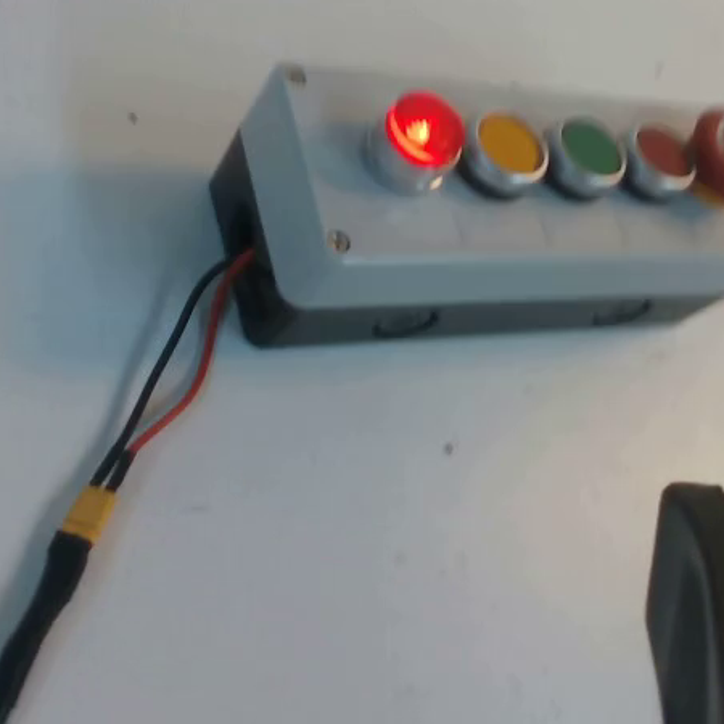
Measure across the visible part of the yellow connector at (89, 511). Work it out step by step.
Physical span: about 1.5 cm
Edges: (78, 536), (101, 487)
Span in pixels = sqrt((101 - 78)^2 + (536 - 487)^2) = 54 px
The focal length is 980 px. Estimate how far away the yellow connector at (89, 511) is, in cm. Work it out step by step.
Distance = focal length * physical span / span in pixels = 980 * 1.5 / 54 = 27.2 cm
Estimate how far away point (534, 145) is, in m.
0.310
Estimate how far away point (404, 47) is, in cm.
45.7
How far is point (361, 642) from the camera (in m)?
0.305
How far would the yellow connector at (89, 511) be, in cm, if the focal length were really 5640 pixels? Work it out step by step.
Distance = focal length * physical span / span in pixels = 5640 * 1.5 / 54 = 156.7 cm
